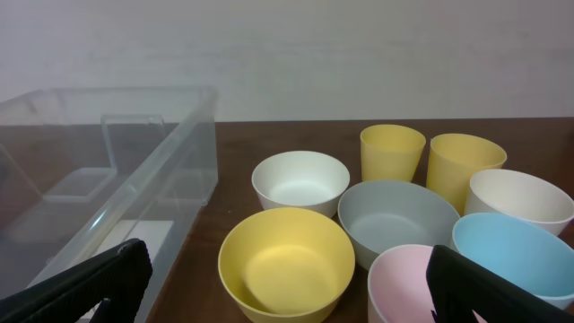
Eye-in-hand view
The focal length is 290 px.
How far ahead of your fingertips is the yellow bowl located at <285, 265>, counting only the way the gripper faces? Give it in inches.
6.0 in
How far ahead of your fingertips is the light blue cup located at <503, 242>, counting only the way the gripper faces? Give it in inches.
4.5 in
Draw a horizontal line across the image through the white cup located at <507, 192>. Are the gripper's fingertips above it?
No
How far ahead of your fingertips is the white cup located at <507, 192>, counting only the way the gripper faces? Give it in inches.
7.0 in
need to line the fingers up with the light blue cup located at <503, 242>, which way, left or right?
Right
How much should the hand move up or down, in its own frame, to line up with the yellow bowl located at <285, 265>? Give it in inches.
5.8 in down
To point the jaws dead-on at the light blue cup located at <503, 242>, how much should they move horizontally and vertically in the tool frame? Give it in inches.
7.0 in to the right; 3.4 in down
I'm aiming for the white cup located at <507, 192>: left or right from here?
Right
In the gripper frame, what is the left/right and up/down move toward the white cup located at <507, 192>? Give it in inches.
8.7 in to the right; 3.0 in down
